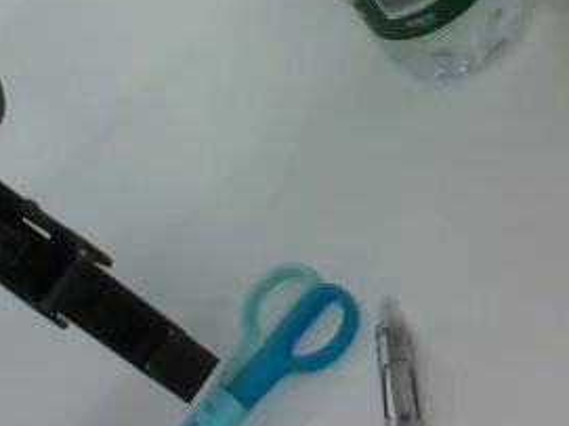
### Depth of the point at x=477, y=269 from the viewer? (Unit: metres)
0.435

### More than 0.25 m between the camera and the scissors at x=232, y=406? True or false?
true

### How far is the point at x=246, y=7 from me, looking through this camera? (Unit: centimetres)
62.9

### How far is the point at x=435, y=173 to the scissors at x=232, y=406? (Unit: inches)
4.5

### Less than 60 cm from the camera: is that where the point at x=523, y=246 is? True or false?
true

